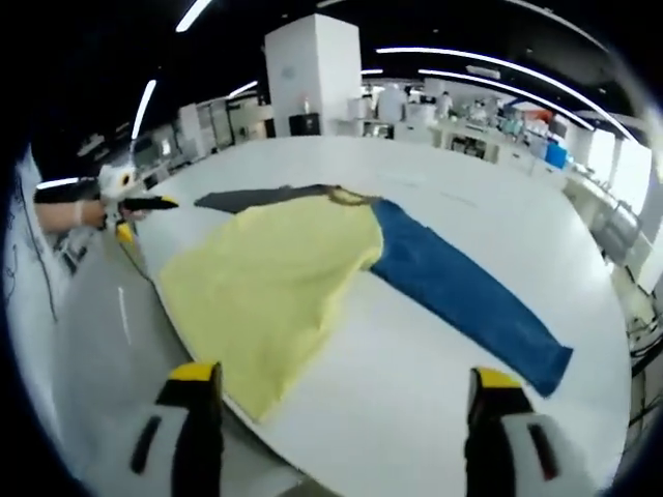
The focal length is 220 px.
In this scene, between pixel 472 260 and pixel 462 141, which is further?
pixel 462 141

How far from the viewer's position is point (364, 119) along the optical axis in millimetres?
2179

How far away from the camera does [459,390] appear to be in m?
0.165

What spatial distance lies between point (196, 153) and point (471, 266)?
6376 mm

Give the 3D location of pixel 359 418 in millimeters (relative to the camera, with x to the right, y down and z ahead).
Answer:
(16, 136, 160)

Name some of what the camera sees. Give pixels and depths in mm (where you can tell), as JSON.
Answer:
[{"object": "white pillar", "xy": [311, 78]}, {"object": "blue sleeve", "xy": [466, 295], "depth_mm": 248}, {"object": "dark sleeve", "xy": [243, 197], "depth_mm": 538}]

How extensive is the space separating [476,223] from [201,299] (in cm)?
51.1

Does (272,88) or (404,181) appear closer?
(404,181)

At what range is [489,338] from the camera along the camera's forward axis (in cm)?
20.0

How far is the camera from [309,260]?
1.042ft

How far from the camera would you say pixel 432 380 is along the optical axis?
0.179 metres

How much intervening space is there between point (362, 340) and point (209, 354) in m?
0.181

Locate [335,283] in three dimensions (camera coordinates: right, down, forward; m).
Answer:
(-0.009, 0.021, 0.278)

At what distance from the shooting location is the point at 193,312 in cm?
25.7

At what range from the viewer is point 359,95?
2.619m

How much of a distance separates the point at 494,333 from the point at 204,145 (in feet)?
21.643

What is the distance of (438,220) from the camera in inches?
15.21

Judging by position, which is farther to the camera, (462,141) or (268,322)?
(462,141)
